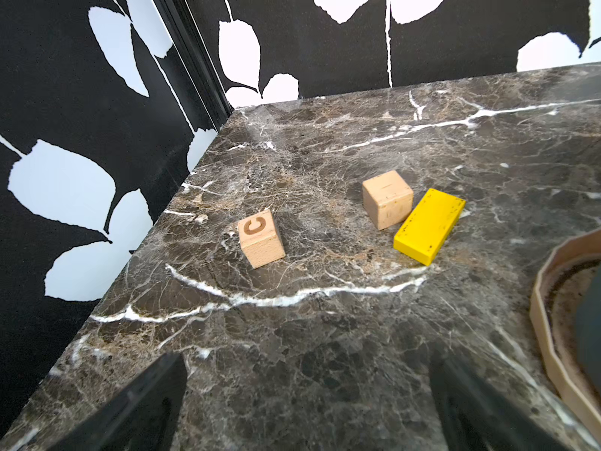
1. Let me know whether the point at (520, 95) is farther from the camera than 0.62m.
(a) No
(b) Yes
a
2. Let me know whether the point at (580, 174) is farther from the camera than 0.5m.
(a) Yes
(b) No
b
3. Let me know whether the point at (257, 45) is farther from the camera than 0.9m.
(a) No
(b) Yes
a
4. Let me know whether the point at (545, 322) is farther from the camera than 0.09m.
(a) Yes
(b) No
a
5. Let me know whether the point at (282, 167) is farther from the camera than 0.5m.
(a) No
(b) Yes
a
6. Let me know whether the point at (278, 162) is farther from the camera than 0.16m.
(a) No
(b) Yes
b
